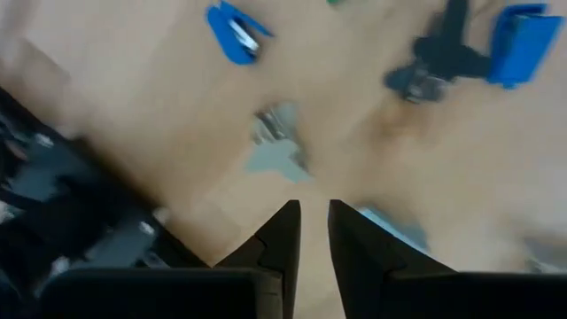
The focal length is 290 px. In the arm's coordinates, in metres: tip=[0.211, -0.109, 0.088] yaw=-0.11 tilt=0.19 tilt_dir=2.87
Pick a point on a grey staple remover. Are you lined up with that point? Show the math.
Grey staple remover: at (275, 145)
Where the gripper would land: (326, 148)
Error right in the picture ~ -0.036 m
Error up in the picture ~ 0.000 m
Picture right, in the arm's axes = (cos(yaw), sin(yaw)) = (cos(-0.11), sin(-0.11)) = (0.994, -0.110)
Picture up, in the arm's axes = (-sin(yaw), cos(yaw)) = (0.110, 0.994)
Move = error right * picture right + error up * picture up = -0.036 * (0.994, -0.110) + 0.000 * (0.110, 0.994) = (-0.036, 0.004) m
New position = tip + move = (0.211, -0.109) + (-0.036, 0.004) = (0.175, -0.105) m
Length of the move = sqrt((-0.036)**2 + 0.004**2) = 0.036 m
Lined up (within 0.02 m)? 0.036 >= 0.02, so no
